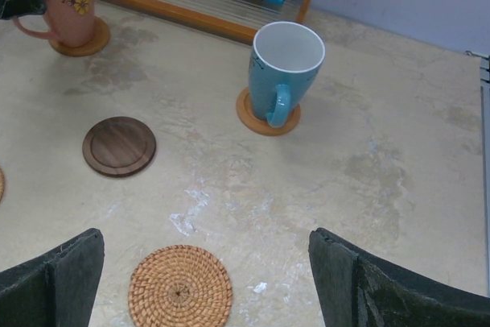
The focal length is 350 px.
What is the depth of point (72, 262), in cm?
11.5
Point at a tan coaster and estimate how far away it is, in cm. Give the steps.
Pixel: (181, 286)
Opposite edges: (129, 297), (232, 297)
Apparent size = 232 - 129 = 103 px
Real size: about 10.5 cm
Distance = focal length * real size / apparent size = 350 * 10.5 / 103 = 35.7 cm
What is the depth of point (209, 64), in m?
0.52
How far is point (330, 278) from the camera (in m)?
0.12
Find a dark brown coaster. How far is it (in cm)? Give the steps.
Pixel: (119, 142)
Opposite edges: (82, 146), (155, 146)
Apparent size = 155 - 82 = 73 px
Real size: about 9.0 cm
Distance = focal length * real size / apparent size = 350 * 9.0 / 73 = 43.2 cm
